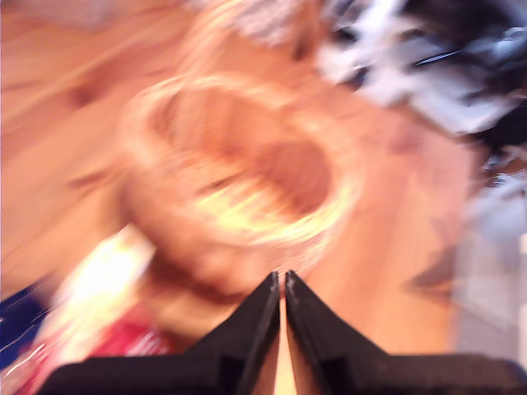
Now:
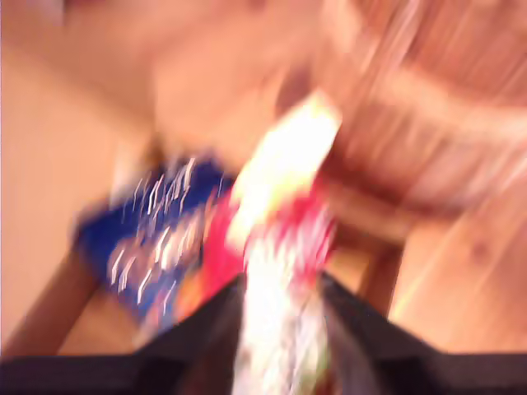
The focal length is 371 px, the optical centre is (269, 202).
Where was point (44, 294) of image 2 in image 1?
out of view
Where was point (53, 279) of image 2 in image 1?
out of view
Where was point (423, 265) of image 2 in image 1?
hidden
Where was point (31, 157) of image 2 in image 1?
out of view
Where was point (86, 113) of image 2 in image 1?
out of view
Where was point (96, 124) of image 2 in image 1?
out of view
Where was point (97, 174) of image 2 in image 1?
out of view
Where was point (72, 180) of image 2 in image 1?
out of view
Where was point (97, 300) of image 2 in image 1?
out of view
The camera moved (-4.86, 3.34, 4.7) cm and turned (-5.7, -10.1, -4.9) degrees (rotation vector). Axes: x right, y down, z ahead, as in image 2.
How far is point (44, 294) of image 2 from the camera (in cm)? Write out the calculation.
Same point in image 1: out of view, so can't triangulate
Depth ≈ 22.8 cm
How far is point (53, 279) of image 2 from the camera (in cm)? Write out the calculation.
Same point in image 1: out of view, so can't triangulate
Depth ≈ 23.2 cm
